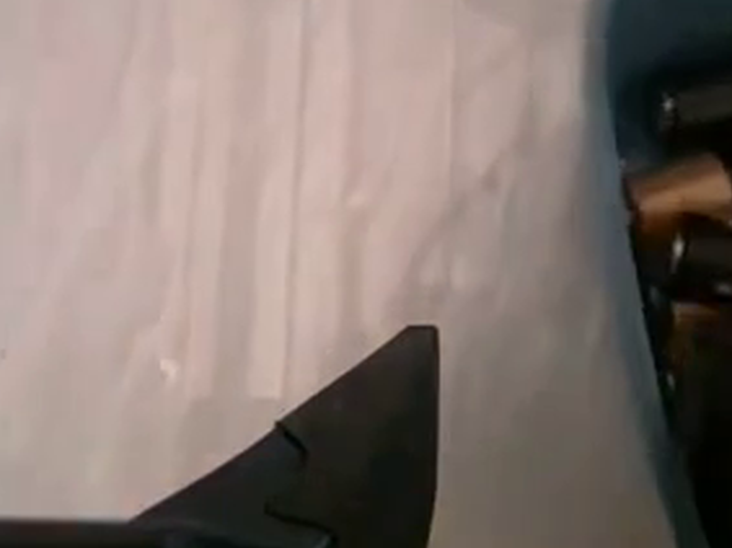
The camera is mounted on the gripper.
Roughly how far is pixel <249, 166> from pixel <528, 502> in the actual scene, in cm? The distance is about 8 centimetres.
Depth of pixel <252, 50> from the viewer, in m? The camera is 0.16 metres from pixel <252, 50>.
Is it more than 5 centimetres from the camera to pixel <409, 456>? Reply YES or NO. YES
